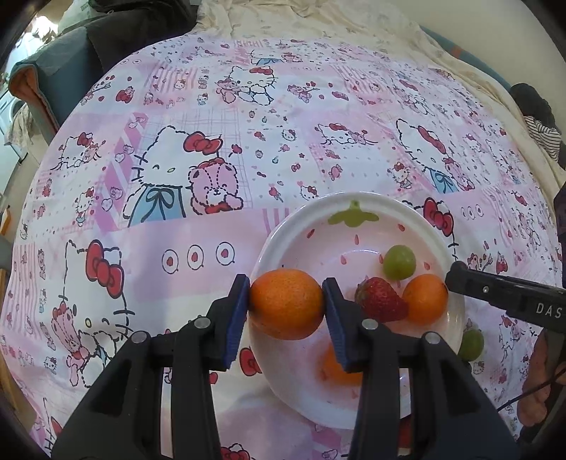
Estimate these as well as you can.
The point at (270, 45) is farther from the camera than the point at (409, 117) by 157 mm.
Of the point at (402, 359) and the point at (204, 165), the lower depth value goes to the point at (402, 359).
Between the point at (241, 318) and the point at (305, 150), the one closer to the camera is the point at (241, 318).
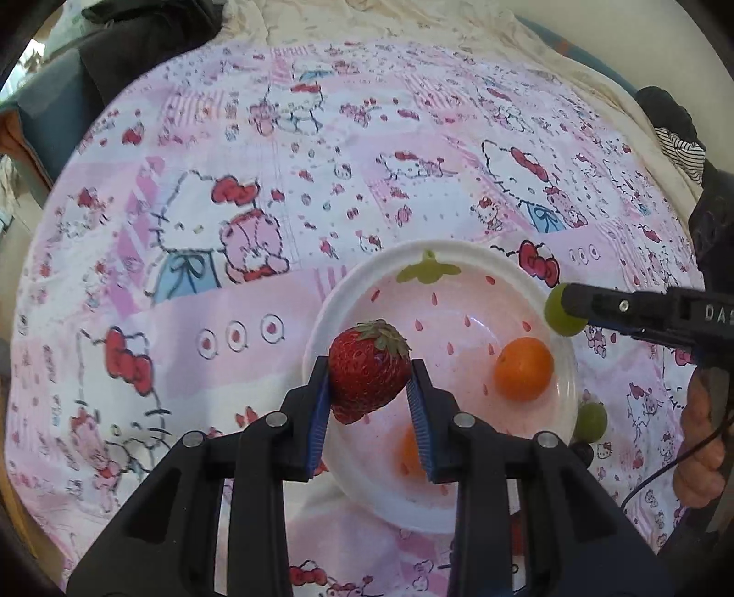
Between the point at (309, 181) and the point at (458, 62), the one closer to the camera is the point at (309, 181).
